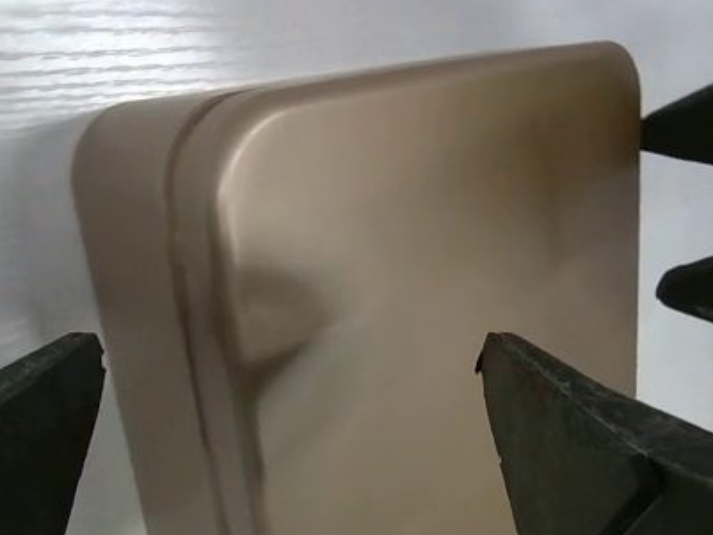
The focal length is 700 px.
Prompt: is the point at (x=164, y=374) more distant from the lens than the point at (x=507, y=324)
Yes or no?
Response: no

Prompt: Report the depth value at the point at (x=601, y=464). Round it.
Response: roughly 4 inches

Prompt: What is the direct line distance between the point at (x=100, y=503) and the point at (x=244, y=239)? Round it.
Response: roughly 4 inches

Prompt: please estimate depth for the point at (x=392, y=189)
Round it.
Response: roughly 7 inches

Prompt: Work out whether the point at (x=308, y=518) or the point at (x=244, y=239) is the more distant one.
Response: the point at (x=308, y=518)

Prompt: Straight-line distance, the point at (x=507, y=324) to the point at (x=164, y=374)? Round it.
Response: roughly 4 inches

